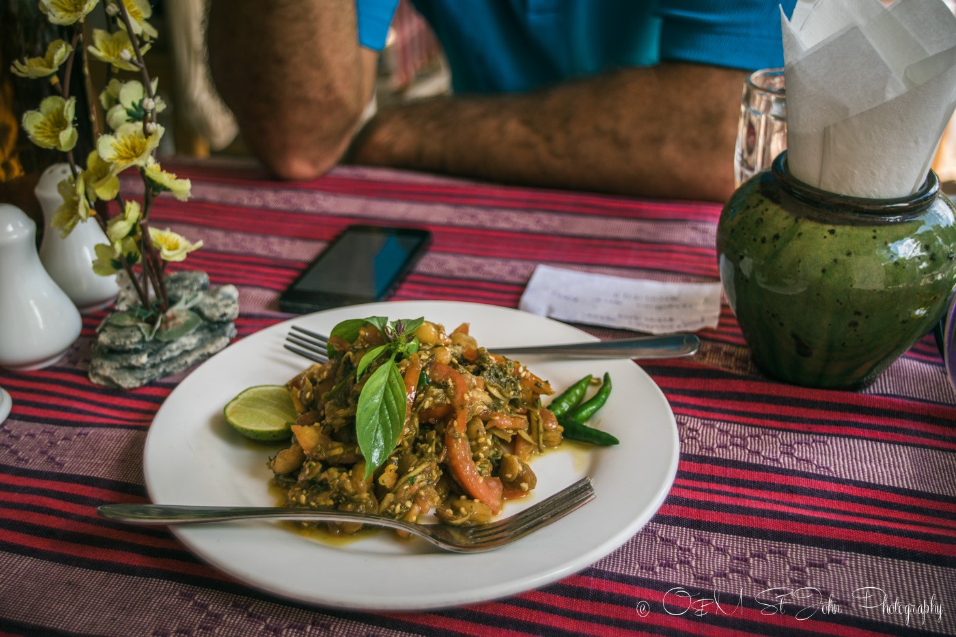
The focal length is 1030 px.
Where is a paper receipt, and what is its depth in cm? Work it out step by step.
Pixel: (621, 301)
Endpoints: (524, 293), (719, 310)
Span in pixels = sqrt((719 - 524)^2 + (310 - 293)^2) = 196 px
True span ≈ 11.2 cm
Distance = focal length * true span / span in pixels = 1030 * 11.2 / 196 = 58.9 cm
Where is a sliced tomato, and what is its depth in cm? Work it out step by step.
Pixel: (463, 445)
Endpoints: (436, 360), (491, 512)
Span in pixels = sqrt((491 - 436)^2 + (512 - 360)^2) = 162 px
True span ≈ 6.7 cm
Distance = focal length * true span / span in pixels = 1030 * 6.7 / 162 = 42.6 cm
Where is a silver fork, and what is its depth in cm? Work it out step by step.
Pixel: (315, 515)
Endpoints: (97, 508), (590, 500)
Span in pixels = sqrt((590 - 97)^2 + (508 - 500)^2) = 493 px
True span ≈ 19.1 cm
Distance = focal length * true span / span in pixels = 1030 * 19.1 / 493 = 39.9 cm
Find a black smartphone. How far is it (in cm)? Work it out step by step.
Pixel: (356, 267)
Endpoints: (279, 306), (430, 233)
Span in pixels = sqrt((430 - 279)^2 + (306 - 233)^2) = 168 px
True span ≈ 10.1 cm
Distance = focal length * true span / span in pixels = 1030 * 10.1 / 168 = 61.9 cm
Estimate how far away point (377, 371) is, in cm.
41.4
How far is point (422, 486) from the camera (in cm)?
42.1
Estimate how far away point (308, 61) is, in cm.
82.1
